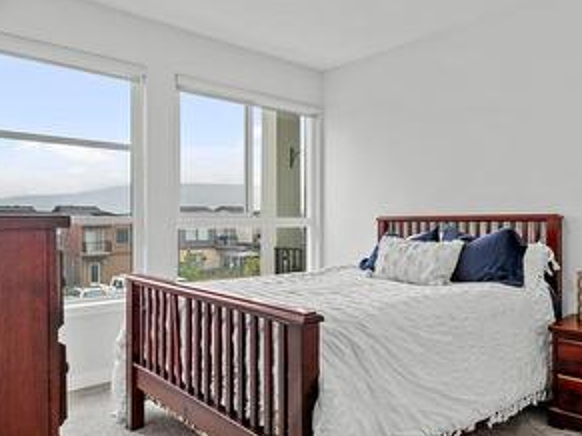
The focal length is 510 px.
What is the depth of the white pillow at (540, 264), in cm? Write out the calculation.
Edge pixels: (530, 242), (530, 285)
Actual size ≈ 26.0 cm
Size in the image = 285 - 242 = 43 px
Distance = focal length · actual size / size in the image = 510 · 26.0 / 43 = 308.4 cm
